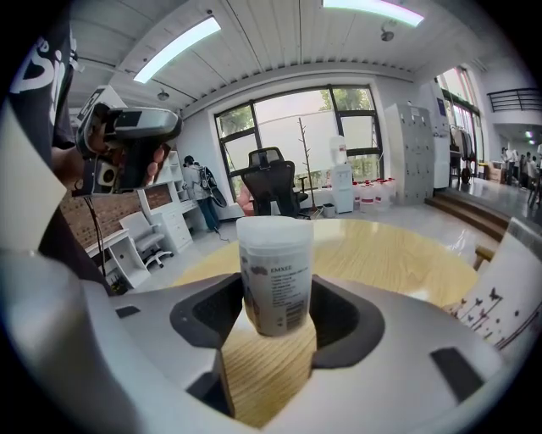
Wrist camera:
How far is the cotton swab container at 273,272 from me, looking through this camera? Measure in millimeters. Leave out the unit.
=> 75
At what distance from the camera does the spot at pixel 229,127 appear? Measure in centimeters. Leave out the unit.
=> 258.8
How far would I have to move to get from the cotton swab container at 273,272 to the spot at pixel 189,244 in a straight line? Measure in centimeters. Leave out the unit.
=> 261.0
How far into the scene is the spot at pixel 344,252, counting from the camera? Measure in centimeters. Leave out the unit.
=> 24.6
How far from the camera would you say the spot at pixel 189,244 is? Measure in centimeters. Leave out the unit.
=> 207.1
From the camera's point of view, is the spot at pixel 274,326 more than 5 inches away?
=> No.
